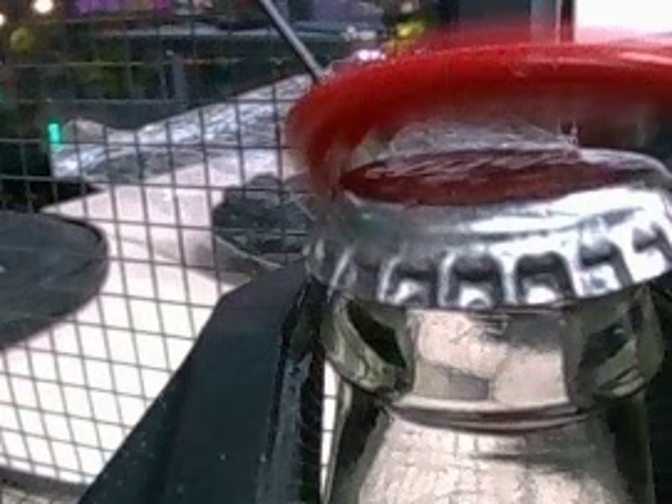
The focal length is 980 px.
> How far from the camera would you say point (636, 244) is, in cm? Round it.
8
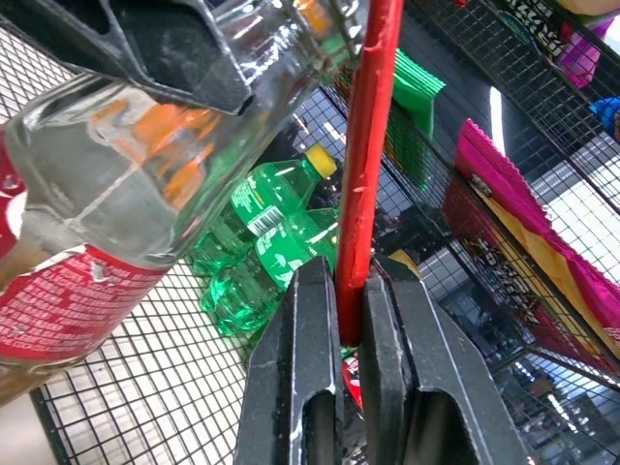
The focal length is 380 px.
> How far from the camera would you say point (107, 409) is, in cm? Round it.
18
